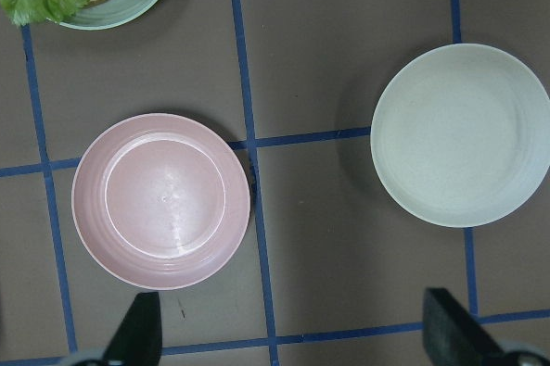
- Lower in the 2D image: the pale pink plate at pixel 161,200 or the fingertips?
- In the 2D image, the fingertips appear lower than the pale pink plate at pixel 161,200.
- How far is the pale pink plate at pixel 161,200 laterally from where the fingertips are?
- Lining my fingers up with the pale pink plate at pixel 161,200 takes a sideways move of 0.125 m left.
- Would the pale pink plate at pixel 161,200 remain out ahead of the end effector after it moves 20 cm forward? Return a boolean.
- True
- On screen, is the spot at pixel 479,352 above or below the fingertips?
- In the frame, the spot at pixel 479,352 is below the fingertips.
